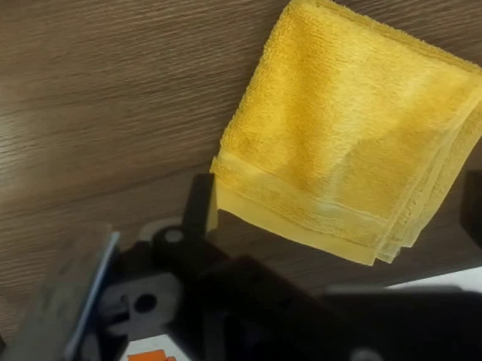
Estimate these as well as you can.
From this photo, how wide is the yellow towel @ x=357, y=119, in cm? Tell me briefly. Width-wise, the yellow towel @ x=357, y=119 comes in at 17.9 cm.
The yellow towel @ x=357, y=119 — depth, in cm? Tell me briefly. Along the camera's viewing axis, the yellow towel @ x=357, y=119 is 33.8 cm out.
